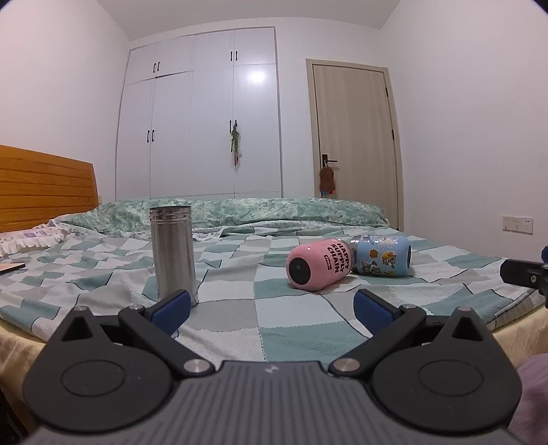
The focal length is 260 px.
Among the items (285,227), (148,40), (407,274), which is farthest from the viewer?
(148,40)

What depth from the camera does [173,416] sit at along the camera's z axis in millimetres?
40

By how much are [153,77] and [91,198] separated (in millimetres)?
1432

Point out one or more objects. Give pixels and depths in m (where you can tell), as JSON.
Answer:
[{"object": "checked bedspread", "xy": [233, 304], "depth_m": 0.348}, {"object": "door", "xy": [355, 143], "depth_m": 2.262}, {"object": "blue cartoon cup", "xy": [383, 255], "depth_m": 0.432}, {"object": "wooden headboard", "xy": [44, 191]}, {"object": "steel cup", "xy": [172, 250], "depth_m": 0.323}, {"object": "folded green quilt", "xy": [274, 208], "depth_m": 1.153}]

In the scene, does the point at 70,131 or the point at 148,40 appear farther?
the point at 148,40

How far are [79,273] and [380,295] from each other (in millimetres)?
632

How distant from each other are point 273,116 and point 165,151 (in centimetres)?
108.0

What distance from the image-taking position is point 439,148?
169.7 centimetres

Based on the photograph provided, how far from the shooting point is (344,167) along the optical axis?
7.477ft

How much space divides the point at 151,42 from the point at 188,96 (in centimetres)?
99.1

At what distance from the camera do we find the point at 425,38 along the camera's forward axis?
1.461 m

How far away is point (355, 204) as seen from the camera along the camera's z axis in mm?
1265

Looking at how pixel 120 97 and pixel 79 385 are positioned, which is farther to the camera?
pixel 120 97

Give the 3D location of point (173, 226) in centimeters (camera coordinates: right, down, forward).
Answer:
(-13.1, -0.2, 32.1)

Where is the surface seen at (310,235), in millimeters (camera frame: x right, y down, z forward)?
(150, 27, 1035)

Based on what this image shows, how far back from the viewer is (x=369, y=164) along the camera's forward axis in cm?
228.0

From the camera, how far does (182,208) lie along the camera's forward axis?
1.092 feet

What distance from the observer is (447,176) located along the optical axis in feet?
5.389
